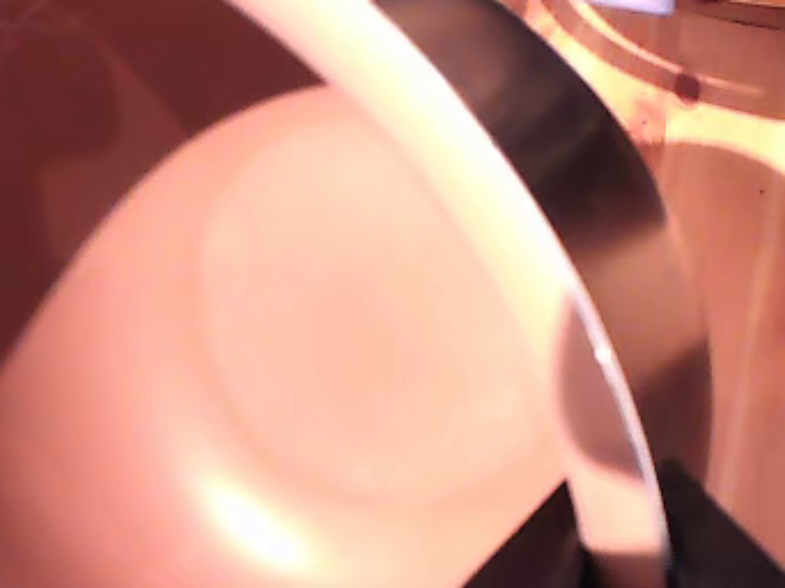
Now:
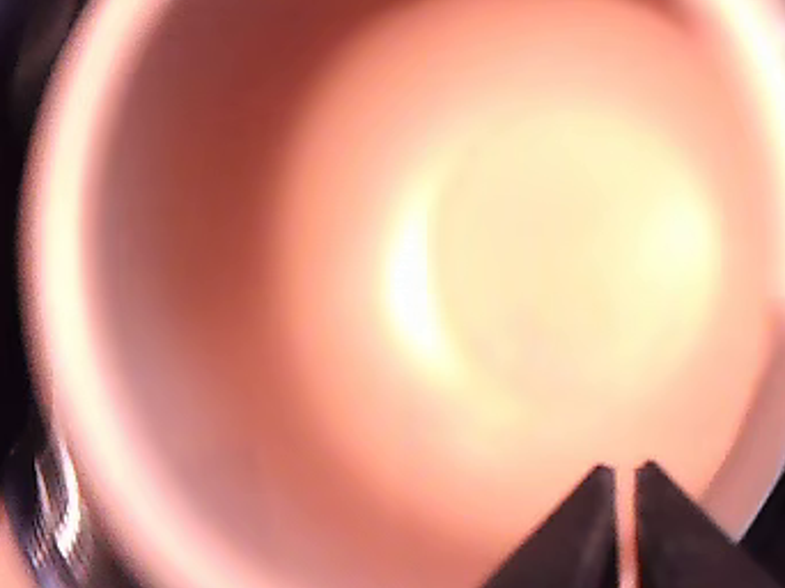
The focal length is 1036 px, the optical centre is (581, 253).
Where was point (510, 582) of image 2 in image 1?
on the gripper
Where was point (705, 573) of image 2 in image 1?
on the gripper
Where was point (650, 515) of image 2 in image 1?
on the gripper
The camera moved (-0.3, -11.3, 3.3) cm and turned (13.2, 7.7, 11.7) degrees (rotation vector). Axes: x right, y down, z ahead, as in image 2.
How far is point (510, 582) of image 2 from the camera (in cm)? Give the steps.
Match in image 1: it moves with the camera, so can't triangulate
Estimated depth: about 9.9 cm
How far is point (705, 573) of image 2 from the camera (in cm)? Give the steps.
Match in image 1: it moves with the camera, so can't triangulate
Estimated depth: about 10.0 cm
